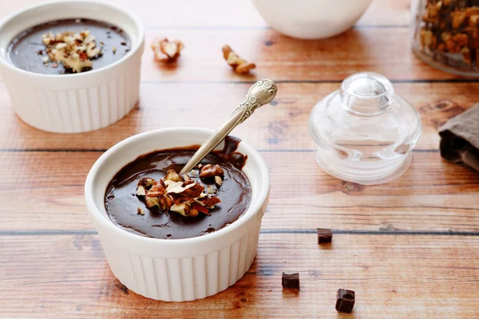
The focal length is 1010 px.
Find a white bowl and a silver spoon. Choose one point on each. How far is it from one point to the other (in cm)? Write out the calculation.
White bowl: at (176, 255), depth ≈ 46.0 cm
Silver spoon: at (235, 119), depth ≈ 50.5 cm
Offset in the image plane ≈ 7.0 cm
Depth offset = 50.5 - 46.0 = 4.5 cm
Total distance = √(offset in the image plane² + depth offset²) = √(7.0² + 4.5²) = 8.3 cm
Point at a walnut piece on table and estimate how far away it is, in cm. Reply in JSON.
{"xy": [236, 61], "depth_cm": 63.5}
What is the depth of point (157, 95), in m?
0.62
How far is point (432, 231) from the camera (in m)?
0.52
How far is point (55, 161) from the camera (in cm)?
56.7
